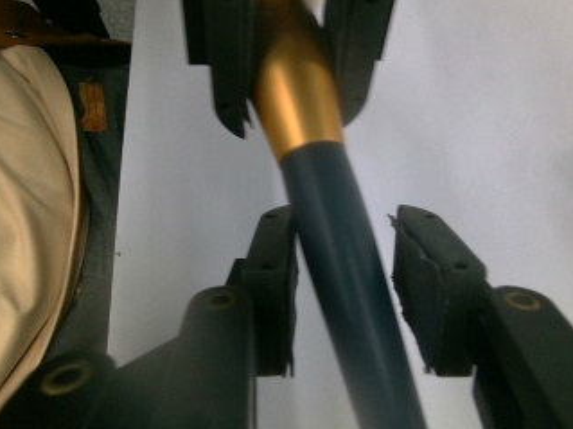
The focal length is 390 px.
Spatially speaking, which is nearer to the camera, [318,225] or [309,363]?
[318,225]

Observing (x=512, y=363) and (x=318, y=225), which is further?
(x=318, y=225)

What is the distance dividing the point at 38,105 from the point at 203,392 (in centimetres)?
32.3

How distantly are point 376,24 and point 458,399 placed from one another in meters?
0.158

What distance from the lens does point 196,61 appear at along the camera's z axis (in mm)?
98

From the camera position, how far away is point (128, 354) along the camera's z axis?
18.1cm

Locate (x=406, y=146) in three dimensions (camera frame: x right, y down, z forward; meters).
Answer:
(0.061, -0.034, 0.193)

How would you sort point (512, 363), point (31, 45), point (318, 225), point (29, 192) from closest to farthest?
point (512, 363) < point (318, 225) < point (29, 192) < point (31, 45)

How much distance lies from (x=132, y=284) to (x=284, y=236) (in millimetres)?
128

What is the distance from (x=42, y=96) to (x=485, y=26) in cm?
30.8

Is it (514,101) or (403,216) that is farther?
(514,101)

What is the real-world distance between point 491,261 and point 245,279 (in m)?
0.148

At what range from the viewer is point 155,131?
20.2cm

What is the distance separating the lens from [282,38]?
96 mm

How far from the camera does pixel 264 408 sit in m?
0.173

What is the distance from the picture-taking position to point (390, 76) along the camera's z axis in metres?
0.201

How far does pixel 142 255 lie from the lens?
189mm

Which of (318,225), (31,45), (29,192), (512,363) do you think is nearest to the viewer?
(512,363)

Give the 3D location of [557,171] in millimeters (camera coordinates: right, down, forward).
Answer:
(135, -22, 185)

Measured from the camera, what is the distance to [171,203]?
0.635 ft

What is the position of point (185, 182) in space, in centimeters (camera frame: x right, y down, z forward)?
(-4.9, -1.6, 19.6)

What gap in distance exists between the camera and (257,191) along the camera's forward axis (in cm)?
19.3

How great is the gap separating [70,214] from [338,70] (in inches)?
9.95
